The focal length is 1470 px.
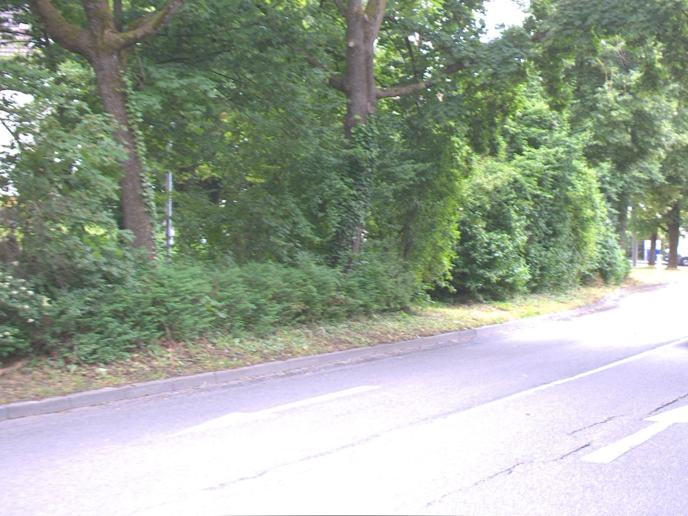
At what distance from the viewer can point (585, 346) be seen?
75.6ft

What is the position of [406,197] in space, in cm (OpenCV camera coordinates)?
(114, -109, 2657)

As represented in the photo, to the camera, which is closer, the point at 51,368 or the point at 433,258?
the point at 51,368

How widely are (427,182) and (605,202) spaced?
21.4 metres

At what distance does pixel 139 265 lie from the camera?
16600 millimetres

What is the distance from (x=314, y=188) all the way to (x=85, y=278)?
9332mm

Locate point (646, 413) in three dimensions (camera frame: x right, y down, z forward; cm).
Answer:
(283, 145, 1380)

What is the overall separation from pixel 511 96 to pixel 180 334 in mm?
12423

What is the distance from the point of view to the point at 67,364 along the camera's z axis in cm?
1524

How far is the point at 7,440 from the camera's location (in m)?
11.8

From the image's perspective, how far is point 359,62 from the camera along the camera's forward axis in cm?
2950

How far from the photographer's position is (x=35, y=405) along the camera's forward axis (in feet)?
43.4

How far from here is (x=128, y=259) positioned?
16.6 meters

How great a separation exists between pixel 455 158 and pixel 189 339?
33.4ft

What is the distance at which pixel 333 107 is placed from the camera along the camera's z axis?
24.5m

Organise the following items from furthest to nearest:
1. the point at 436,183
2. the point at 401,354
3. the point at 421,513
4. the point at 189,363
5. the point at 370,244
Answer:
the point at 436,183 > the point at 370,244 > the point at 401,354 > the point at 189,363 > the point at 421,513

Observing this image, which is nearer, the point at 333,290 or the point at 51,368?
the point at 51,368

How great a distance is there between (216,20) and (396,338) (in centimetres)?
557

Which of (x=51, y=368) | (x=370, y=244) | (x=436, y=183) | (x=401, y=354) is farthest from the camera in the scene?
(x=436, y=183)

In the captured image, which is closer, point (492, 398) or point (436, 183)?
point (492, 398)

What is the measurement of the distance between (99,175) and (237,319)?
329 centimetres

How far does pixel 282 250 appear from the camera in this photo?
2251 cm

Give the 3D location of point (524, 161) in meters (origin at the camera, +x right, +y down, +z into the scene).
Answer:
(4.15, -2.21, 33.91)
